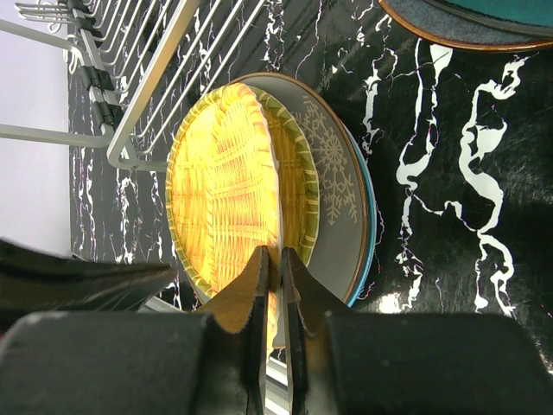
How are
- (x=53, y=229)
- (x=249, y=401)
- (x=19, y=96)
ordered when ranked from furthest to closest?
1. (x=53, y=229)
2. (x=19, y=96)
3. (x=249, y=401)

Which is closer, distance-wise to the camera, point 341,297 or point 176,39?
point 341,297

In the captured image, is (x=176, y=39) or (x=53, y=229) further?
(x=53, y=229)

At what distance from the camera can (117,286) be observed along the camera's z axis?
24.9cm

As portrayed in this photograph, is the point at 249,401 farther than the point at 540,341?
Yes

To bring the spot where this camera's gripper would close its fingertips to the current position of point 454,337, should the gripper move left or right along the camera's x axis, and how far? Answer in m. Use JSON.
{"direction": "right", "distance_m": 0.019}

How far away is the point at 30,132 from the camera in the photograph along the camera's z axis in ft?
0.950

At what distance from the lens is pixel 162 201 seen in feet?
1.434

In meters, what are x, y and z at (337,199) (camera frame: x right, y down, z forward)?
(0.037, -0.008, 0.221)

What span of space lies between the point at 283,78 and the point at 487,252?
0.572ft

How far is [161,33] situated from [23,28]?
142 millimetres

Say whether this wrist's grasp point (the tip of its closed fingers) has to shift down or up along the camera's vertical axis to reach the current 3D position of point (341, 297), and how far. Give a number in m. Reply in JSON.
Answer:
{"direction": "down", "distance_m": 0.035}

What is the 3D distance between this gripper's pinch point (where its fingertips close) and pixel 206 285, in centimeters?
16.6

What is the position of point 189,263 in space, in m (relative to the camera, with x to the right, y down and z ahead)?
(-0.084, 0.049, 0.316)

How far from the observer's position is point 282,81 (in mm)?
240

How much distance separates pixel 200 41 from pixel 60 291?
289 millimetres

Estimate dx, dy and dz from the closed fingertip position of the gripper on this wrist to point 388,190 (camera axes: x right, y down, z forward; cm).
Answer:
(7.8, -3.4, 9.0)

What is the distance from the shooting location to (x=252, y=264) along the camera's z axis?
4.68 inches

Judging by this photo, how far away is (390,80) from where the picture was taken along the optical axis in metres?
0.234

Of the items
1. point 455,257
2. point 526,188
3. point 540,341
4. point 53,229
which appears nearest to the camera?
point 540,341

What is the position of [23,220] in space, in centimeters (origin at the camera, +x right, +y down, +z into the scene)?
(-52.9, 1.8, 69.0)

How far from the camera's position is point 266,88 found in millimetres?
251

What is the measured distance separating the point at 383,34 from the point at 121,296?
27.3 centimetres

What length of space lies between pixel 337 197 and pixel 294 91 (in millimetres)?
80

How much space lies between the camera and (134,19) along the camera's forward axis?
460 millimetres

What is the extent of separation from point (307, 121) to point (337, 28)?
0.087m

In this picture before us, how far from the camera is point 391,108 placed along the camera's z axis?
0.768ft
